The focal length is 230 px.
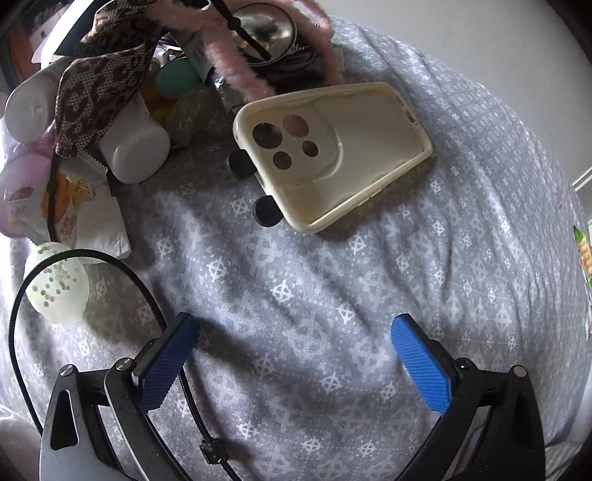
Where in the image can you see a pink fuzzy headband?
(226, 43)

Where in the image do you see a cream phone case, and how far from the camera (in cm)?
(332, 153), 14.3 cm

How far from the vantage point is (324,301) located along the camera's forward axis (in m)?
0.121

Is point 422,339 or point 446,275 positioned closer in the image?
point 422,339

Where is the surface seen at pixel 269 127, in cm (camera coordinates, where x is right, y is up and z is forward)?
(-1.5, 6.7, 12.7)

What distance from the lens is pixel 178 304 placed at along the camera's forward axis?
109 mm

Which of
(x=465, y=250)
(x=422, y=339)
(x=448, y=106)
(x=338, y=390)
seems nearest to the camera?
(x=422, y=339)

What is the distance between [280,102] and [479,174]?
0.228m

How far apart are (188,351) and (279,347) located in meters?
0.046

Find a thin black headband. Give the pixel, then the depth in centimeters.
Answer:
(104, 259), 9.9 centimeters

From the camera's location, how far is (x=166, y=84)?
0.393 feet

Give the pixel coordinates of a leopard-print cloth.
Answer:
(97, 88)

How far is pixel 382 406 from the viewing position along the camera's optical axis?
0.103m

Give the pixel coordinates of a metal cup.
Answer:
[264, 28]

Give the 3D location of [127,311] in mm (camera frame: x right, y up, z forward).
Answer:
(-94, -39, 101)

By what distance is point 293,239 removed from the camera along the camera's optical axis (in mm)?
132

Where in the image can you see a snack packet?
[79,206]

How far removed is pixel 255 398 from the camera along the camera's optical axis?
0.098 m

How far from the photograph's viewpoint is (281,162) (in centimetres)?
12.9

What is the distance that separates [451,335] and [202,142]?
0.741 feet

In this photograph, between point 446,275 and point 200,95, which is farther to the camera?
point 446,275

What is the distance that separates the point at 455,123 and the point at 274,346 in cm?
32.4

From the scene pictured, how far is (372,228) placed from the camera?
0.468 feet
